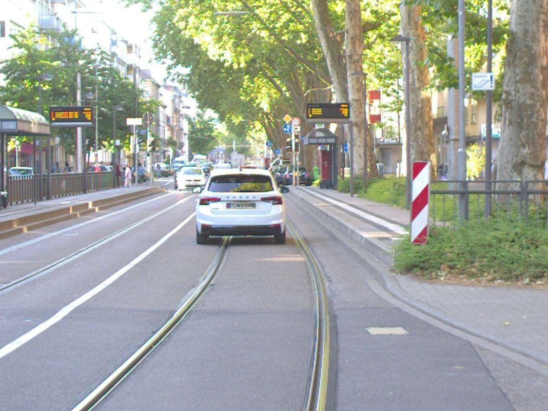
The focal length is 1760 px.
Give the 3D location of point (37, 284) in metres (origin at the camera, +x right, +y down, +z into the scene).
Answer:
(-3.01, 1.00, 22.34)

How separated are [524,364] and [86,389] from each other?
368cm

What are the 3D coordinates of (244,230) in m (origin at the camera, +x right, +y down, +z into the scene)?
(-0.55, 0.46, 32.46)

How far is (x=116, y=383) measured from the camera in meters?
12.5

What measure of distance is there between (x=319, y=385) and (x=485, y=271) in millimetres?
8727

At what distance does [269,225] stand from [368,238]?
86.7 inches

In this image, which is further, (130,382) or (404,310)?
(404,310)

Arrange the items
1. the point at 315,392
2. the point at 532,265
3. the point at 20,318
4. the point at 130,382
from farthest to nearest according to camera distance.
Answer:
the point at 532,265 → the point at 20,318 → the point at 130,382 → the point at 315,392

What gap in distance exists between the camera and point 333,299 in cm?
1989

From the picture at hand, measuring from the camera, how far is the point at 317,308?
61.1 ft

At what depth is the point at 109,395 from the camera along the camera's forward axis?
11799 millimetres

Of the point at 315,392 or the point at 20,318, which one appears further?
the point at 20,318

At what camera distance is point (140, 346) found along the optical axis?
14777 mm

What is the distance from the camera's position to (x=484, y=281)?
67.3ft

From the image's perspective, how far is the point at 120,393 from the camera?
1179 centimetres

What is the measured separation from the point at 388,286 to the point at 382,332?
487cm

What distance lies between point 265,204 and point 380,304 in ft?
45.6

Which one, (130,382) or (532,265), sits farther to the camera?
(532,265)

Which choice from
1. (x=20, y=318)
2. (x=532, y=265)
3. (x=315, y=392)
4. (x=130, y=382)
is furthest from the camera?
(x=532, y=265)

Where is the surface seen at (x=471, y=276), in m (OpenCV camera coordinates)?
(2.31, 0.83, 20.65)

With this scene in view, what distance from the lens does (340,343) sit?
14.9 meters

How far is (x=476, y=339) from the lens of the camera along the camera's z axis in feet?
50.7

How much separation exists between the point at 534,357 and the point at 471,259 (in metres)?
6.67
